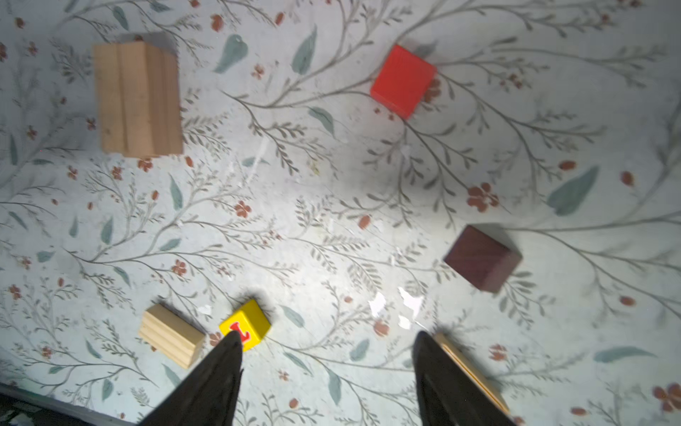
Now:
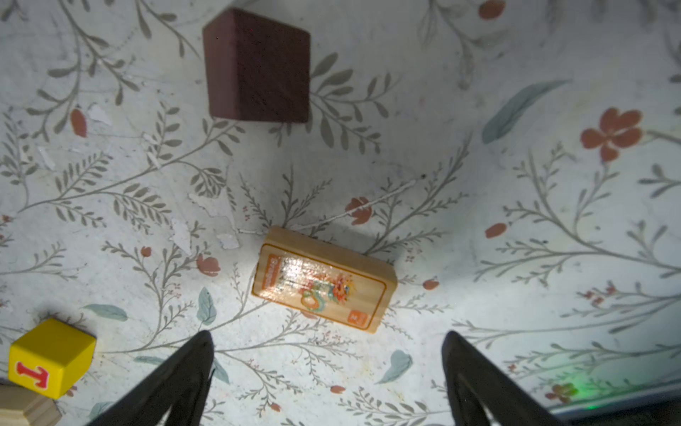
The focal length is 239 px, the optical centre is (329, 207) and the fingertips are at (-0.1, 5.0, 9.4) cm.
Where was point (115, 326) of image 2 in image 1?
[290, 326]
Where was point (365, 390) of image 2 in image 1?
out of view
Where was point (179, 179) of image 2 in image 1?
[399, 277]
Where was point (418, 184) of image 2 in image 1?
[542, 359]
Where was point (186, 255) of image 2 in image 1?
[372, 315]
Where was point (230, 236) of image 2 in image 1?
[407, 321]
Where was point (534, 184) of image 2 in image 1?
[614, 399]
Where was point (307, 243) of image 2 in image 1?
[460, 355]
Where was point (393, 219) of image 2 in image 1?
[516, 369]
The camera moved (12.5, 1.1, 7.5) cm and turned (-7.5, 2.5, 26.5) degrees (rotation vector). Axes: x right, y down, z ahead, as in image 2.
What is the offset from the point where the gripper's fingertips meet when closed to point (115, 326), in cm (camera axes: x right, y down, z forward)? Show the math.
Match in image 1: (290, 326)
Lens distortion: small
Without the rotation = (290, 326) rotated by (7.5, -2.5, -26.5) degrees = (330, 297)
Disparity in x = 330 − 115 = 215 px
Pixels from centre = 330 − 329 = 1 px
Depth = (focal length × move right − pixels from centre × move ahead) / disparity = (239 × 12.5 − 1 × 7.5) / 215 = (2987.5 − 7.5) / 215 = 2980 / 215 = 13.9 cm
Right of the camera ≈ -12.5 cm
Down from the camera ≈ 6.5 cm
Offset = (right, down, depth) − fingertips = (-12.5, 6.5, 13.9) − (-0.1, 5.0, 9.4) = (-12.4, 1.5, 4.5) cm
If I closed now, would that point be between the fingertips? no
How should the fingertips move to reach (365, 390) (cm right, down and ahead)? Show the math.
Match in image 1: out of view, so can't triangulate
Depth by eye ≈ 14.2 cm
Right of the camera ≈ 2.2 cm
Down from the camera ≈ 10.2 cm
Offset = (right, down, depth) − fingertips = (2.2, 10.2, 14.2) − (-0.1, 5.0, 9.4) = (2.3, 5.2, 4.8) cm
If I closed now, would that point be between the fingertips? no
